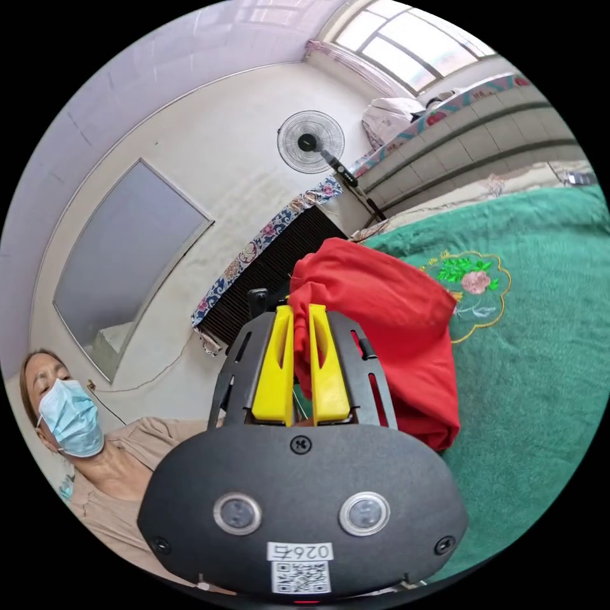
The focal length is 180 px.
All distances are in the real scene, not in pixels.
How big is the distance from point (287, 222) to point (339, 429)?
1.377 meters

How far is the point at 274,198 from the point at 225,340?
46.96 inches

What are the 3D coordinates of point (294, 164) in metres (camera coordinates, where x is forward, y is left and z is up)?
(1.012, 0.087, 0.999)

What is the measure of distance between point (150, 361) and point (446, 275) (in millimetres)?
1895

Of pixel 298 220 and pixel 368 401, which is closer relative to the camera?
pixel 368 401

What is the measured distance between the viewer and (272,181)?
1280mm

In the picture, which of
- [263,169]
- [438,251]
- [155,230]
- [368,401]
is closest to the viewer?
[368,401]

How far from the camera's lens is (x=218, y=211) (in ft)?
3.888

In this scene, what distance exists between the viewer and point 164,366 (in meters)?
1.163

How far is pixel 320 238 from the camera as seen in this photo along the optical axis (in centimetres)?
132.2

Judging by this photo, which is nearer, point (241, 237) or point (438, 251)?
point (438, 251)

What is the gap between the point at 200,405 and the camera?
1.260m

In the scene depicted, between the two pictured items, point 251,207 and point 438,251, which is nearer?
point 438,251

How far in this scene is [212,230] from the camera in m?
1.189

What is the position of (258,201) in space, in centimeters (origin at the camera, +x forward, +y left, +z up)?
(126.9, 38.9, 86.7)

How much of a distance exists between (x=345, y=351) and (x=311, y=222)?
1.385 m

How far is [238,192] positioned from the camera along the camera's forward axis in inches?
47.74

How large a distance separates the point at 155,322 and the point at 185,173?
126.0cm

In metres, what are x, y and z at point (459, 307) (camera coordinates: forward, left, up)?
(0.256, -0.280, 0.001)

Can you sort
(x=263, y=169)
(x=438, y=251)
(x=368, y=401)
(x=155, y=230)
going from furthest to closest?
(x=263, y=169) → (x=155, y=230) → (x=438, y=251) → (x=368, y=401)

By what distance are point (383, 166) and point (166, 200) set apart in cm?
172.9

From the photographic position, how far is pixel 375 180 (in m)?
1.218

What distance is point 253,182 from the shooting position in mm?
1236
